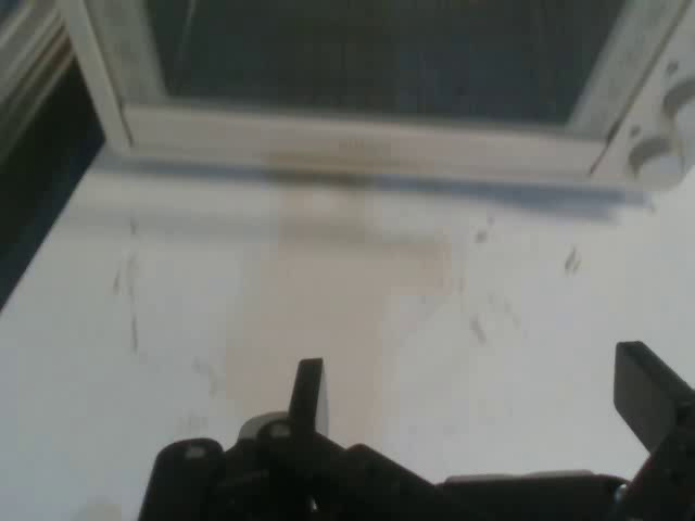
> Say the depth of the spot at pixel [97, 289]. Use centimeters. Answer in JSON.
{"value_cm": 52.8}
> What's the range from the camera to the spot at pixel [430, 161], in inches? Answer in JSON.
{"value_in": 22.5}
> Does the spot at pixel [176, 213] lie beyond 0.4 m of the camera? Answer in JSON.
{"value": true}
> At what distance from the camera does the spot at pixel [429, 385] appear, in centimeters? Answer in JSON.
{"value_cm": 50.6}
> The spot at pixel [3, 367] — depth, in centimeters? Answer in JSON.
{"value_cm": 48.9}
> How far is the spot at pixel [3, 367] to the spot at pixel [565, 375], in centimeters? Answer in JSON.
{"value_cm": 42.5}
